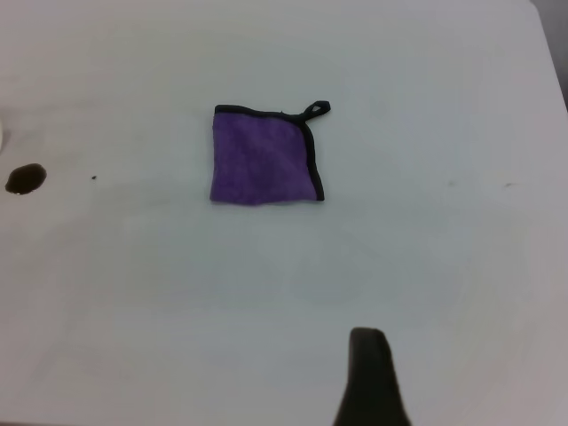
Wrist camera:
In this image, the depth of the rag at (264, 154) is roughly 0.568 m.
In this image, the depth of the blot at (25, 178) is roughly 0.562 m.
In this image, the depth of the point at (38, 112) is roughly 0.608 m.
In this image, the depth of the point at (106, 17) is roughly 0.689 m.
In this image, the depth of the point at (99, 273) is roughly 0.509 m.
In this image, the depth of the point at (125, 317) is roughly 0.487 m.
